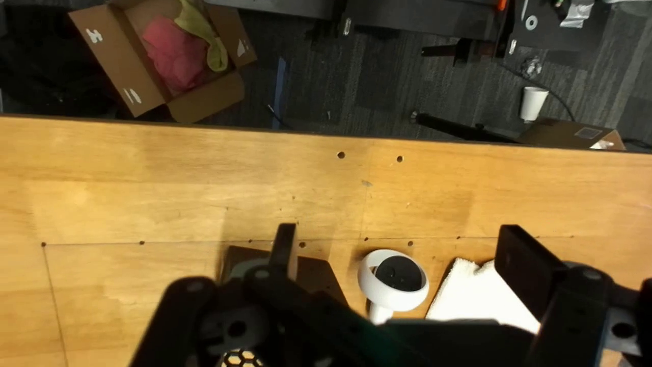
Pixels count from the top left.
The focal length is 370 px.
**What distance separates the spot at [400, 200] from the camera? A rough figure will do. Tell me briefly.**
Depth: 513 millimeters.

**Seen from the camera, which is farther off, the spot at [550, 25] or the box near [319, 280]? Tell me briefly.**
the spot at [550, 25]

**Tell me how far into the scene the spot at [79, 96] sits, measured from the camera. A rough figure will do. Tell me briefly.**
It's about 1020 millimeters away.

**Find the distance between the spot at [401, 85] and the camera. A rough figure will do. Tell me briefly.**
Somewhere near 1346 millimeters.

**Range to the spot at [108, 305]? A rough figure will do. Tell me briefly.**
Looks like 465 millimeters.

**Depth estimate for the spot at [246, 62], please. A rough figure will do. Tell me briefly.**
Close to 1106 millimeters.

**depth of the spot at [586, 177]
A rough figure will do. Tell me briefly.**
The camera is 576 millimeters from the spot at [586, 177].

